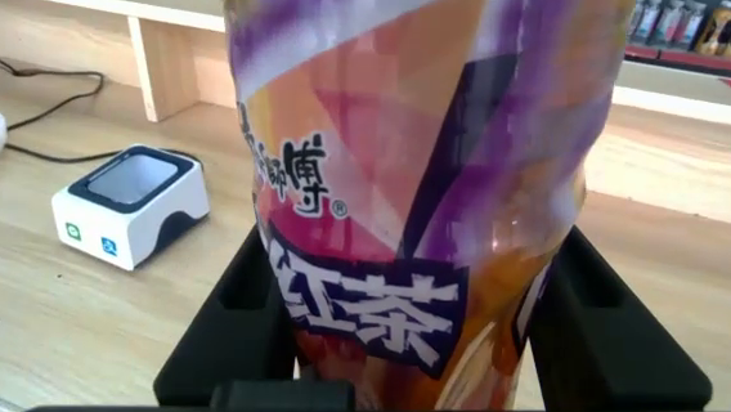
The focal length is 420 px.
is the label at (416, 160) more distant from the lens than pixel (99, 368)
no

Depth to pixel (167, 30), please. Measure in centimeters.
~60.4 centimeters

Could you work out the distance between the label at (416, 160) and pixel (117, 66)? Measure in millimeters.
~858 millimeters

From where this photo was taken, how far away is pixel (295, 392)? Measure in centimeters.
~6.1 centimeters

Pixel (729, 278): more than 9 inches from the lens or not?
yes

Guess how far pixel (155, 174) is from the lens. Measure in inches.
~16.3 inches

